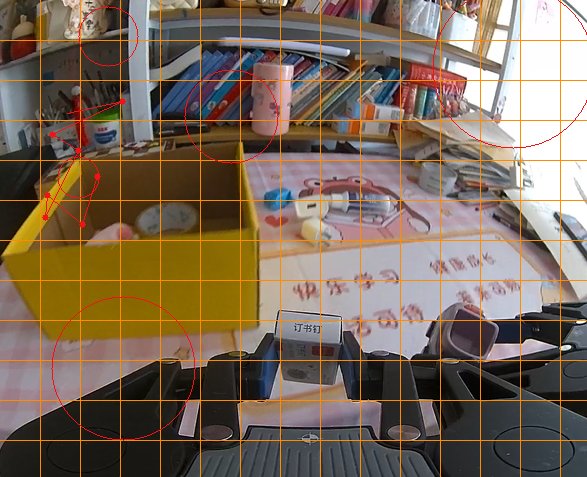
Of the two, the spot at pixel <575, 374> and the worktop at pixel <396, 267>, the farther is the worktop at pixel <396, 267>.
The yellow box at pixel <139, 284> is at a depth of 23.9 cm.
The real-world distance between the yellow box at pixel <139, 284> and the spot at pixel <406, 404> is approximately 23.2 cm.
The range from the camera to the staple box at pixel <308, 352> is 12.1 cm.
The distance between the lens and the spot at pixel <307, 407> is 23.9 cm.
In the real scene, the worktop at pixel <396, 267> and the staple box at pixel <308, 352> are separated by 30.9 cm, point to point.
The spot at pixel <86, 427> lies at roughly 5.2 cm from the camera.
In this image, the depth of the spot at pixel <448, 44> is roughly 61.8 cm.
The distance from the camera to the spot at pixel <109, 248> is 21.3 cm.
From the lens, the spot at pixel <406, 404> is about 6.6 cm away.
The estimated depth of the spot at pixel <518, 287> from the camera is 38.6 cm.
